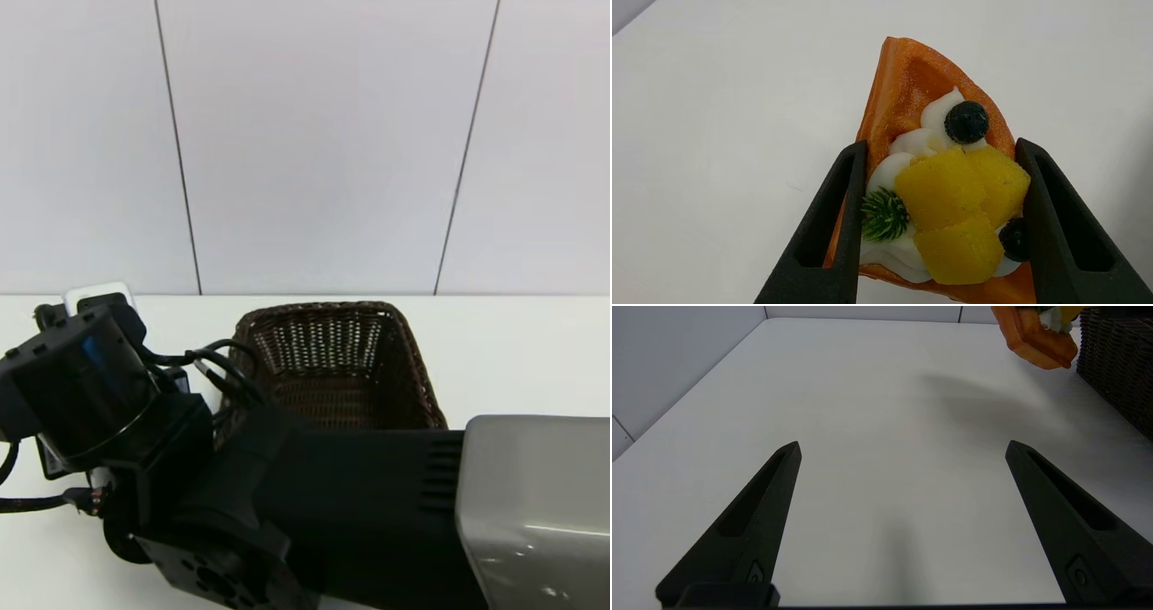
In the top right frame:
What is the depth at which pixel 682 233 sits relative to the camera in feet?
0.965

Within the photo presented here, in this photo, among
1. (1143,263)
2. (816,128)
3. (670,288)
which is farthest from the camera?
(816,128)

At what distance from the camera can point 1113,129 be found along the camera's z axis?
27.8cm

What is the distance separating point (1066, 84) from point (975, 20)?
0.383 ft

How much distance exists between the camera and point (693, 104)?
369 millimetres

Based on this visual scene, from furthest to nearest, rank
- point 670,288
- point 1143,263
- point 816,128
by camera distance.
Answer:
point 816,128, point 670,288, point 1143,263

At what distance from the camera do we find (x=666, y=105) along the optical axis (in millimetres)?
376

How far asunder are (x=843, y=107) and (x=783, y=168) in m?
0.075

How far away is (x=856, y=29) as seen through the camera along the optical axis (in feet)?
1.288

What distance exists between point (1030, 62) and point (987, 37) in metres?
0.051

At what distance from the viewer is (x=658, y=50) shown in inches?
16.79

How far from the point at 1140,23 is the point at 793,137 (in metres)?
0.332

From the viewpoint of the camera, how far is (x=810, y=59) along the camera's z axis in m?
0.379

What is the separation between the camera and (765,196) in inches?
11.71

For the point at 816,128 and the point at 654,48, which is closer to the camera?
the point at 816,128

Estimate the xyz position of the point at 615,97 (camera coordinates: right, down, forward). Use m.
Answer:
(-0.272, -0.056, 0.397)

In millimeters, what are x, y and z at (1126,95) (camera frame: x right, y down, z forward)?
(200, -47, 292)

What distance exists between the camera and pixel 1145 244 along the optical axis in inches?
8.87

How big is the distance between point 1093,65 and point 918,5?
0.610 ft

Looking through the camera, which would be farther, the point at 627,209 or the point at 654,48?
the point at 654,48

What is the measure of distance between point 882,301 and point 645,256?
7.42 inches

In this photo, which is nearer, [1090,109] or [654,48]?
[1090,109]

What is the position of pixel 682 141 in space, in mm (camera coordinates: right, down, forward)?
(-180, -9, 345)
